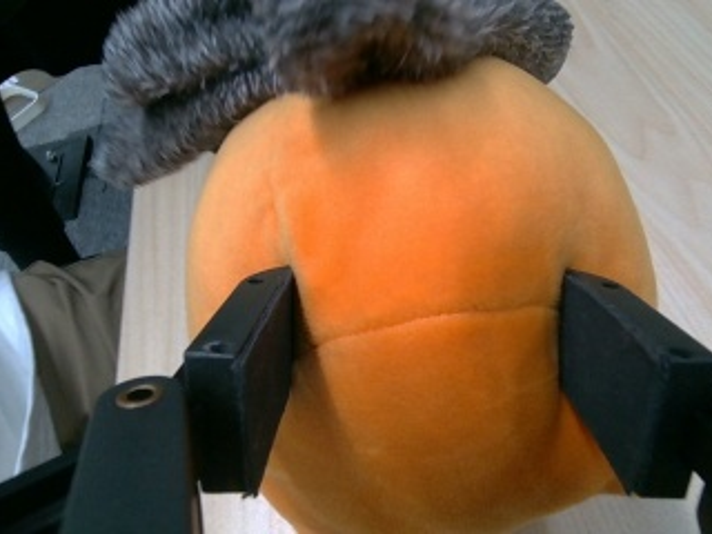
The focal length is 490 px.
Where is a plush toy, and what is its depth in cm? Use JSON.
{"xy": [414, 179], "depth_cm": 9.5}
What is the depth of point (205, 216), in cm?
9.7
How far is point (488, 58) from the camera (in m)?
0.109
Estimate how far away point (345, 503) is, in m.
0.088
